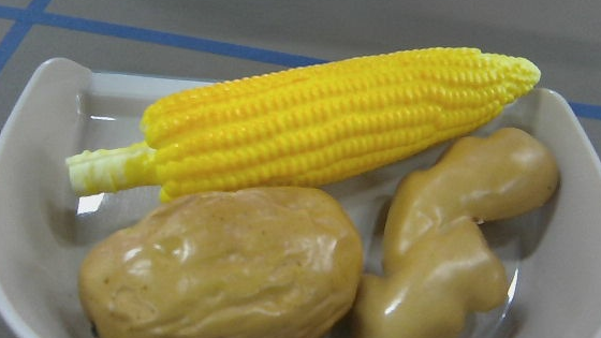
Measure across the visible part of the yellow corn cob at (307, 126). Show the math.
True size ≈ 19.5 cm
Endpoints: (69, 168), (531, 88)
Apparent size = sqrt((531 - 69)^2 + (168 - 88)^2) = 469 px
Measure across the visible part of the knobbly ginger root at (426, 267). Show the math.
True size ≈ 4.7 cm
Endpoints: (383, 248), (502, 302)
Apparent size = sqrt((502 - 383)^2 + (302 - 248)^2) = 131 px
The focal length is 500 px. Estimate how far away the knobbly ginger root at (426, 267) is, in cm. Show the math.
Distance = focal length * true size / apparent size = 500 * 4.7 / 131 = 17.9 cm
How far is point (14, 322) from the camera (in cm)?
14.9
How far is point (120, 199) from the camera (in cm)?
21.7
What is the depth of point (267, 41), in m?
0.28
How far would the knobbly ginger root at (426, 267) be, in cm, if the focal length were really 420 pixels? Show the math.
Distance = focal length * true size / apparent size = 420 * 4.7 / 131 = 15.1 cm
